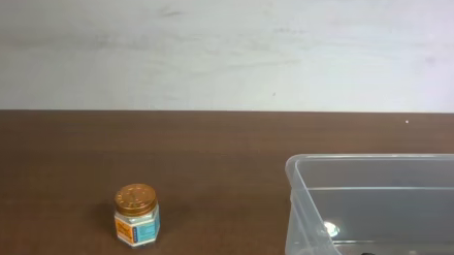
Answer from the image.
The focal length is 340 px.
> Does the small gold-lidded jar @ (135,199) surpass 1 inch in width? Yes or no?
Yes.
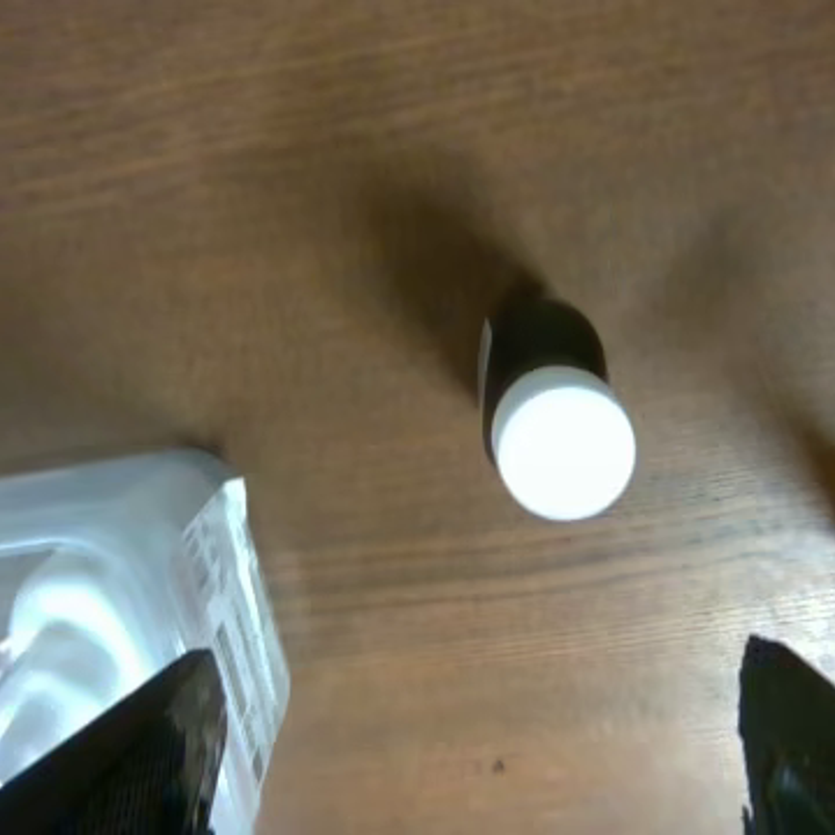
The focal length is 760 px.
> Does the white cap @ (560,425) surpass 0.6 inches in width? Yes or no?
Yes.
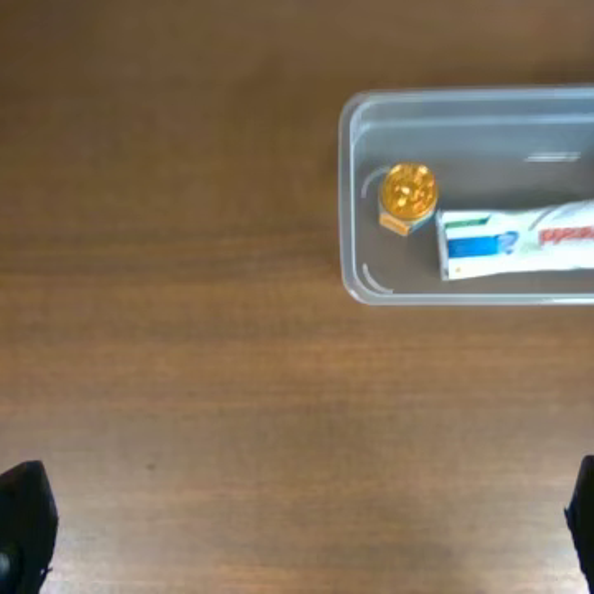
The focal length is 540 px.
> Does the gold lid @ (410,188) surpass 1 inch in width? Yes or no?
Yes.
